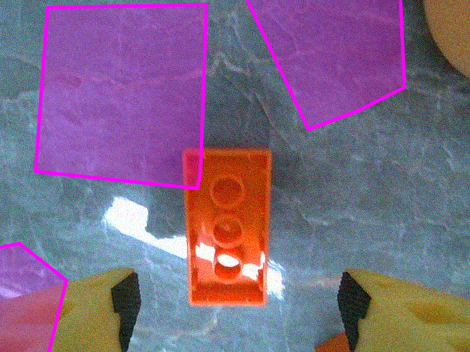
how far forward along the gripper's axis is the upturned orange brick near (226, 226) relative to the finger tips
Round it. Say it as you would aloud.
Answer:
Two centimetres.
